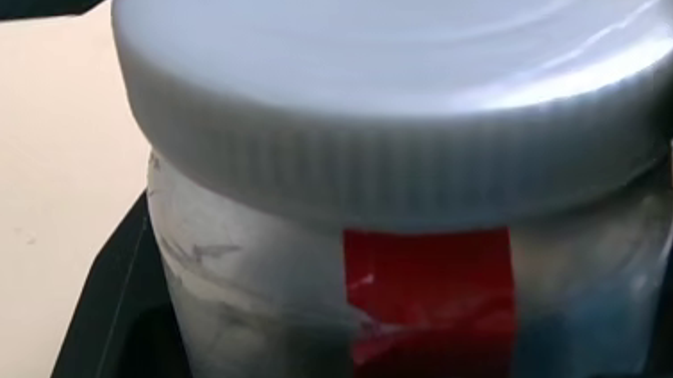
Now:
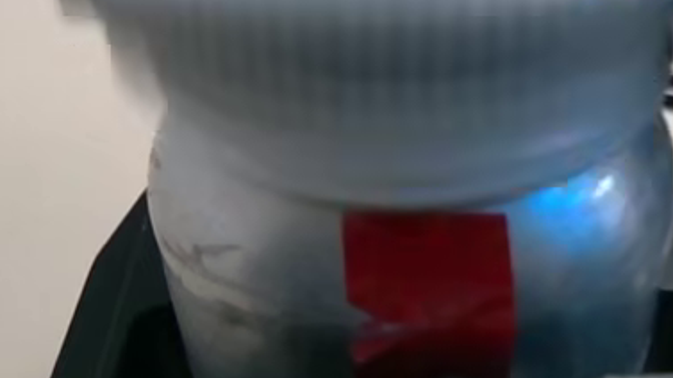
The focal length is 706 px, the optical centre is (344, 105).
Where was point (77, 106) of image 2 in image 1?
[89, 104]
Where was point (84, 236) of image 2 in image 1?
[90, 232]
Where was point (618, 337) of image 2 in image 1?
on the gripper
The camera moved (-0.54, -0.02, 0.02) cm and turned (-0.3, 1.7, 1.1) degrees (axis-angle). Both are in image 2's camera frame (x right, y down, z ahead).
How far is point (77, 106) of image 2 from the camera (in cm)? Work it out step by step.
In image 1: (89, 104)
Lens distortion: small
Without the rotation = (89, 104) rotated by (0.3, -1.7, -1.1) degrees = (65, 105)
Parallax in x = 65 − 77 = -12 px
Pixels from centre = 65 − 344 = -279 px
Depth = (focal length × move right − pixels from centre × move ahead) ÷ parallax = (706 × (-0.54) − (-279) × 0.02) ÷ (-12) = (-381.24 − (-5.58)) ÷ (-12) = -375.66 ÷ (-12) = 31.3 cm
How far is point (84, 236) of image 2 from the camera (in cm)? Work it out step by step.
In image 1: (90, 232)
Lens distortion: small
Without the rotation = (90, 232) rotated by (0.3, -1.7, -1.1) degrees = (69, 235)
Parallax in x = 69 − 84 = -15 px
Pixels from centre = 69 − 344 = -275 px
Depth = (focal length × move right − pixels from centre × move ahead) ÷ parallax = (706 × (-0.54) − (-275) × 0.02) ÷ (-15) = (-381.24 − (-5.5)) ÷ (-15) = -375.74 ÷ (-15) = 25.0 cm
